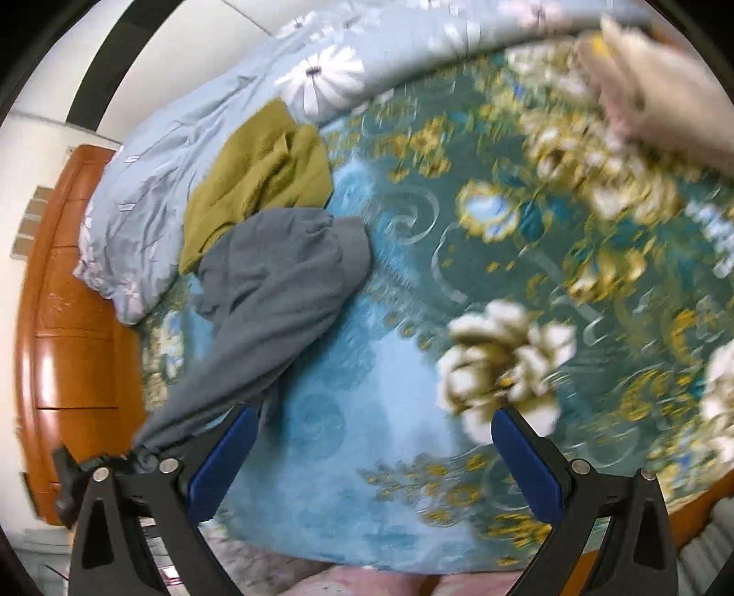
distance camera to the teal floral bedspread at pixel (458, 256) (mm) = 315
estimated depth of the spot at (290, 386) (mm) = 432
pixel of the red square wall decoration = red square wall decoration not visible
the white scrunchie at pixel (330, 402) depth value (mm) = not in frame
grey sweatshirt pixel = (275, 293)
pixel of the olive-green garment = (261, 169)
